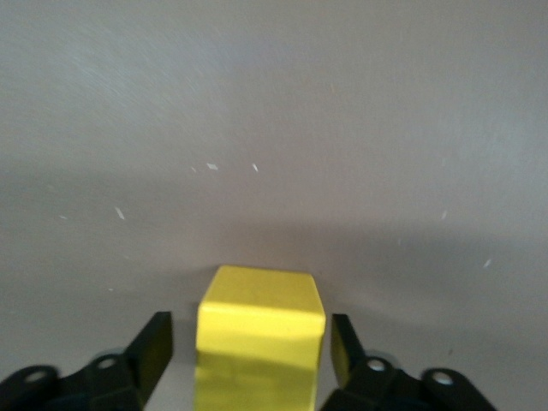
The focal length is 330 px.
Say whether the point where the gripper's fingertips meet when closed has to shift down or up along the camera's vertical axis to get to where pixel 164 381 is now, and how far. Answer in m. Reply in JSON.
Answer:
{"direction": "down", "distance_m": 0.038}

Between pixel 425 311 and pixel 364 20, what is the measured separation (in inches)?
5.86

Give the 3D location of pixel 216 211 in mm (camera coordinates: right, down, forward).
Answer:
(-30, 2, 169)

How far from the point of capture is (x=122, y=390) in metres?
0.093

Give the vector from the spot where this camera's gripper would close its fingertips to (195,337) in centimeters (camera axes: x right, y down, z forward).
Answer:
(-3.3, 1.1, 1.5)

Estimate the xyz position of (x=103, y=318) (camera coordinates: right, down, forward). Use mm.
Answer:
(-94, 61, 179)

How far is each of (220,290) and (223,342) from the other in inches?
0.87

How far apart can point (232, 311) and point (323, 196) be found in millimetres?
71

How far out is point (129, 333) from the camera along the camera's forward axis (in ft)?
0.590

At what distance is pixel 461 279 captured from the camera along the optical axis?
17.1 cm

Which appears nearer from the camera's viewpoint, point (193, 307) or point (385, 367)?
point (385, 367)

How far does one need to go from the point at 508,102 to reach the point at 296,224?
0.388 ft

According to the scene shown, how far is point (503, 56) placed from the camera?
155 millimetres

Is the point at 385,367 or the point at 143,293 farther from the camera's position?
the point at 143,293

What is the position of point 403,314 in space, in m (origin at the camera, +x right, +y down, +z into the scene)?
(0.068, 0.057, 0.175)

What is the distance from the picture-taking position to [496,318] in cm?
17.4

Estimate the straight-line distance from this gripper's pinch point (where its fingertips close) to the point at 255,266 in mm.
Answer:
30

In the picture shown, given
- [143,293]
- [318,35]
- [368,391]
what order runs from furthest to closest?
[143,293] > [318,35] > [368,391]

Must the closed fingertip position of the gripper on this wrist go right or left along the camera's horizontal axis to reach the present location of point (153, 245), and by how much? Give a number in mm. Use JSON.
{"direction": "left", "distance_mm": 53}

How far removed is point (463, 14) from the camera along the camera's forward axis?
153mm

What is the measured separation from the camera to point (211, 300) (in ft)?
0.443

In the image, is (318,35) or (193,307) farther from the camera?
(193,307)

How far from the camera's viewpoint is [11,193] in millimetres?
170

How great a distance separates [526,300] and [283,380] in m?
0.136

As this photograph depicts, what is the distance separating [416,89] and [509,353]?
0.148 m

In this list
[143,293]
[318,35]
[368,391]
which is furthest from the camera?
[143,293]

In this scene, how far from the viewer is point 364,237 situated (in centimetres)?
16.9
